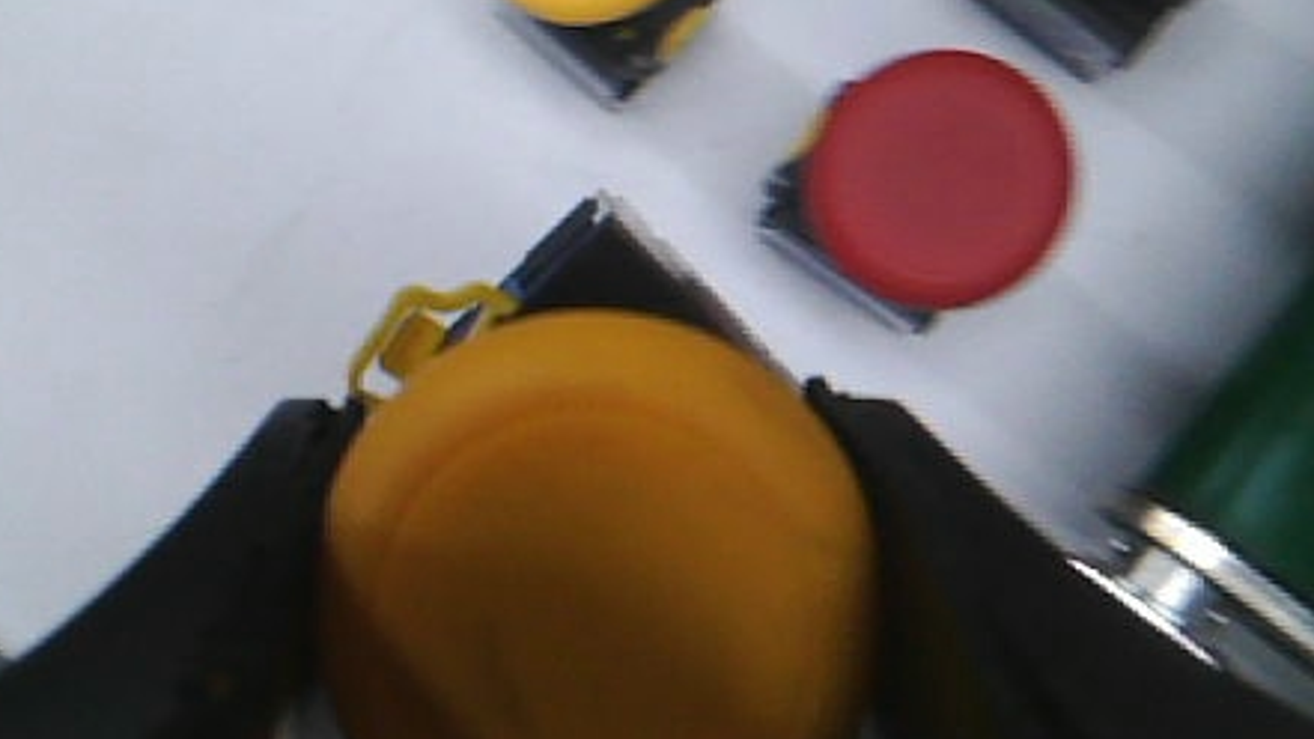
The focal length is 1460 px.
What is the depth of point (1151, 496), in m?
0.213
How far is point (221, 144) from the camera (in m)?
0.294
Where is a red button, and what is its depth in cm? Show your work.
Pixel: (937, 174)
Edges: (882, 292), (996, 63)
Apparent size = sqrt((996 - 882)**2 + (292 - 63)**2) = 256 px
True size ~ 3.7 cm
Depth = focal length * true size / apparent size = 1460 * 3.7 / 256 = 21.1 cm
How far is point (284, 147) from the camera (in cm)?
29.4
